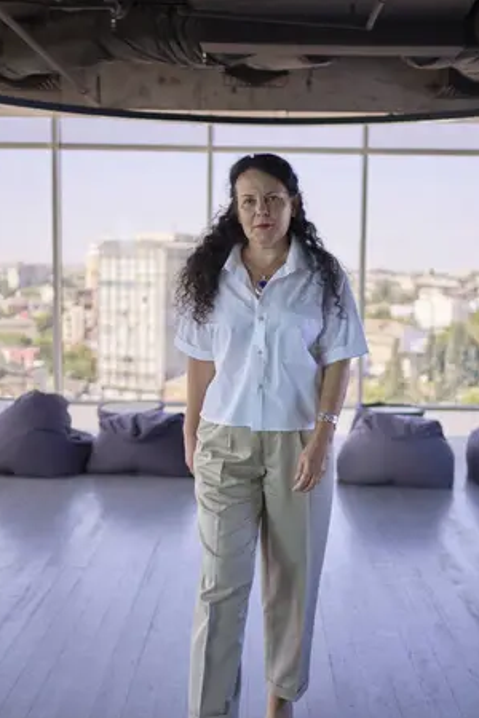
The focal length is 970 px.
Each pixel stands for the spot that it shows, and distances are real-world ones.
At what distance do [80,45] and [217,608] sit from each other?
4689mm

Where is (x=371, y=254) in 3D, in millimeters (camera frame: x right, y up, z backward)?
(1578, 1252, -11586)

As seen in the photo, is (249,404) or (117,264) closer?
(249,404)

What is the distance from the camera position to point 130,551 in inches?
195

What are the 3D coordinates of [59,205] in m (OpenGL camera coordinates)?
(-2.09, 1.79, -11.33)

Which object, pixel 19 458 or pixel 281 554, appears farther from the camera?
pixel 19 458

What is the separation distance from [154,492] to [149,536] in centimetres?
117

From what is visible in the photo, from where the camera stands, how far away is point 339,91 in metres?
8.01

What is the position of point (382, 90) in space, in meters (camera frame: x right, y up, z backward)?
(1.17, 2.21, -7.97)

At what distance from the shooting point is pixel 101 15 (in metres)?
6.19

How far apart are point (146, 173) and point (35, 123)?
1.36m

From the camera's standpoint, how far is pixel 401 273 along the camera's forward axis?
1179cm

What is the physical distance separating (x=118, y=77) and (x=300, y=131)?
11.7ft

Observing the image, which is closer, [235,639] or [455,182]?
[235,639]

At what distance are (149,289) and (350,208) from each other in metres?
2.69

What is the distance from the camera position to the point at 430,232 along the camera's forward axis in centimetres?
1172

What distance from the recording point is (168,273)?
1218cm

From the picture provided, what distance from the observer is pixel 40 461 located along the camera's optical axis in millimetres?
6804

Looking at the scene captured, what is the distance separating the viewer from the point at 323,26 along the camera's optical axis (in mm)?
5742

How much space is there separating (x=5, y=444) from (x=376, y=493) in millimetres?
2630

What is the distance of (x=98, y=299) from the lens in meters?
12.0

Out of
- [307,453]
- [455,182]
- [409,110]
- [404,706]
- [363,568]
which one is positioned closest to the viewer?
[307,453]

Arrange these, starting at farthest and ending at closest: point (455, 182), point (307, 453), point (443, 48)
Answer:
point (455, 182)
point (443, 48)
point (307, 453)
